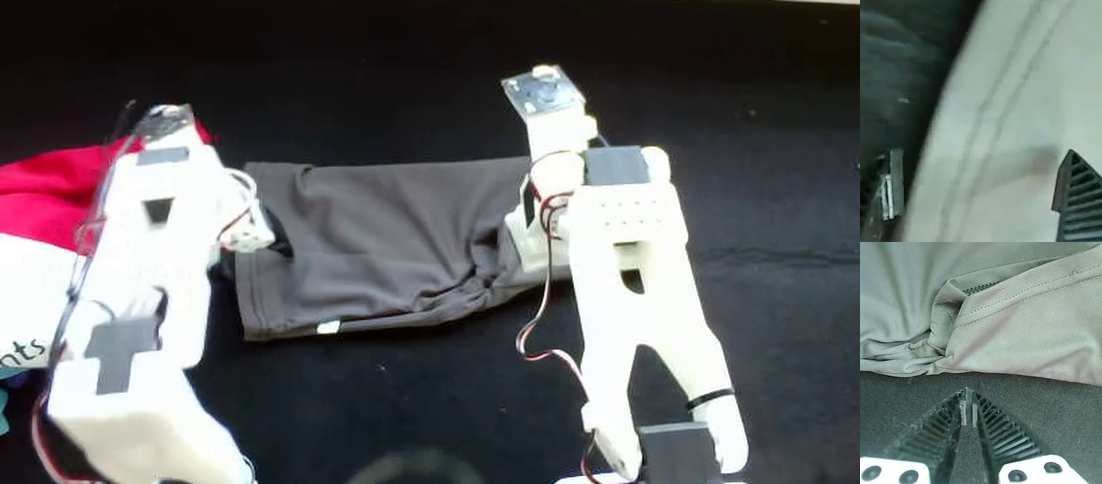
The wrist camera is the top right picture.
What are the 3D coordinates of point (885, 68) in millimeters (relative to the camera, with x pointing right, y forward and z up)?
(-28, 121, 15)

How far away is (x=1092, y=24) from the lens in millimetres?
128

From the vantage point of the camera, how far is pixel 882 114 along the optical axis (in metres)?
0.127

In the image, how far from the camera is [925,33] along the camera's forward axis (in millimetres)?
118

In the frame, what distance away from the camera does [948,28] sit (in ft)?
0.388

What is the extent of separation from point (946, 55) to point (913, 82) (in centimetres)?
1.3

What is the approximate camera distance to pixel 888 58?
120mm

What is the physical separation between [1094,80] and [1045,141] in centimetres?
2.5

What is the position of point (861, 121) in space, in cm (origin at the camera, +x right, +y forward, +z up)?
(-3.7, 12.7, 0.0)

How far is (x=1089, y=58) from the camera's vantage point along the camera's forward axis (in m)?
0.133

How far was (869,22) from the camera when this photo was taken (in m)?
0.115

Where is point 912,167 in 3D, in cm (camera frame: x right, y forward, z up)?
(-2.2, 13.4, -1.5)

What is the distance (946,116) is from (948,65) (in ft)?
0.050

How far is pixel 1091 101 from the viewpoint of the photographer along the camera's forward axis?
14.0 cm

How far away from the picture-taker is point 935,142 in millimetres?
128
